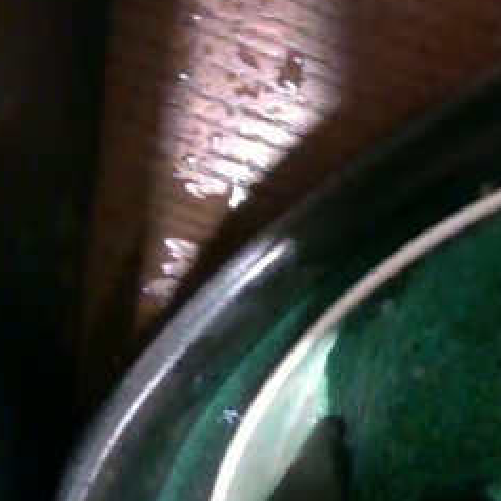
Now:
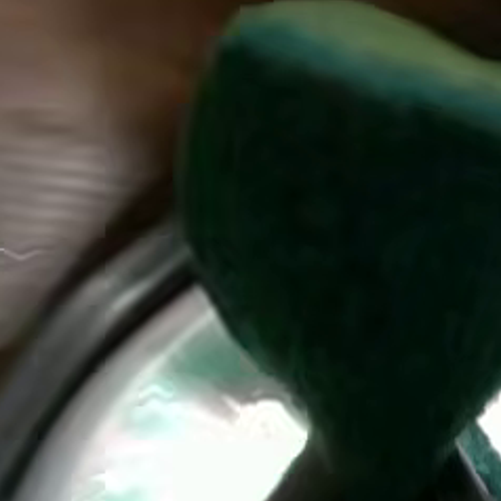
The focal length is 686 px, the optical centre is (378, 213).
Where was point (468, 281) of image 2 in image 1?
moved
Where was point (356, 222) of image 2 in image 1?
moved
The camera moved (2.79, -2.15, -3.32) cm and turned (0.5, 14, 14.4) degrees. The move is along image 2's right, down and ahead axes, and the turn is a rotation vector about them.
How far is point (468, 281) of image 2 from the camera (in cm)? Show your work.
Match in image 1: it moved, so can't triangulate
Depth: about 7.4 cm
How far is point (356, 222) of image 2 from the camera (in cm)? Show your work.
Match in image 1: it moved, so can't triangulate
Depth: about 7.3 cm
